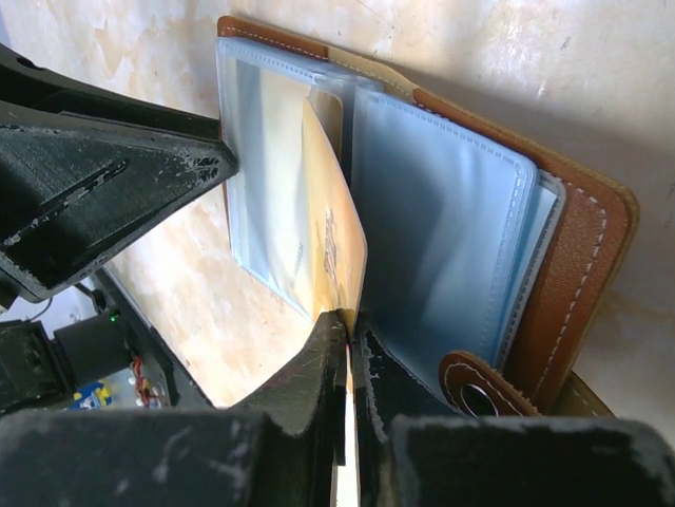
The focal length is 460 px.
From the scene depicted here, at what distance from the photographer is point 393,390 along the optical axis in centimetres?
8.2

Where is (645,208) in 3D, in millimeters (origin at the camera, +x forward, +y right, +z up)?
(85, 60, 9)

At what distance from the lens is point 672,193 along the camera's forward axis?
0.08m

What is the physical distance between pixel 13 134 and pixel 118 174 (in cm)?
3.1

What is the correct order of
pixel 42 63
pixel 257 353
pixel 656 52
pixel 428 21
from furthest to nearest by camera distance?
1. pixel 42 63
2. pixel 257 353
3. pixel 428 21
4. pixel 656 52

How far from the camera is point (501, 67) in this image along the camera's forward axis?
9.8 cm

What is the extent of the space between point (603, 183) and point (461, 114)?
0.04 meters

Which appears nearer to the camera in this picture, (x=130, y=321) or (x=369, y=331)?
(x=369, y=331)

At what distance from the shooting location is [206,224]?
0.840 ft

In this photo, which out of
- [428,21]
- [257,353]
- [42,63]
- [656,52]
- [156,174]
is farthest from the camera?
[42,63]

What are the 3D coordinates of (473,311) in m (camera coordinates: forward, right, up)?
(0.108, 0.033, -0.014)

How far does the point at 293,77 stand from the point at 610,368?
4.55 inches

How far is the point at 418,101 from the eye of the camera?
0.367 feet

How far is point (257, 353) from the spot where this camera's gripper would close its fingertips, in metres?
0.13

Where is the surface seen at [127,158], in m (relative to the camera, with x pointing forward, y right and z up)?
(0.161, -0.072, 0.033)

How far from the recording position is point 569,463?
0.03 m

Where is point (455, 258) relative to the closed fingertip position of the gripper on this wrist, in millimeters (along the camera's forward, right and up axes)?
(-40, 24, 20)

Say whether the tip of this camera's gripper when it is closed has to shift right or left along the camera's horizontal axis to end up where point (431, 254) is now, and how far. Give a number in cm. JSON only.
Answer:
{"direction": "right", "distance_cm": 2.0}

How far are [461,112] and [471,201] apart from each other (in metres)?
0.02

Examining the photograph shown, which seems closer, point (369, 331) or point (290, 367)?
point (290, 367)

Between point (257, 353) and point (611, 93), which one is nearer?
point (611, 93)

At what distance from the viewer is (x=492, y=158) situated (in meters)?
0.09

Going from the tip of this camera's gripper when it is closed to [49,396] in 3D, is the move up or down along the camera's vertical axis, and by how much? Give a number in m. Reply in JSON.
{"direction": "down", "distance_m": 0.107}

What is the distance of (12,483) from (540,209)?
87 mm

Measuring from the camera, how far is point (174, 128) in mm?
182

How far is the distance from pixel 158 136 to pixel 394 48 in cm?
8.8

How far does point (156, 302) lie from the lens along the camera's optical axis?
395mm
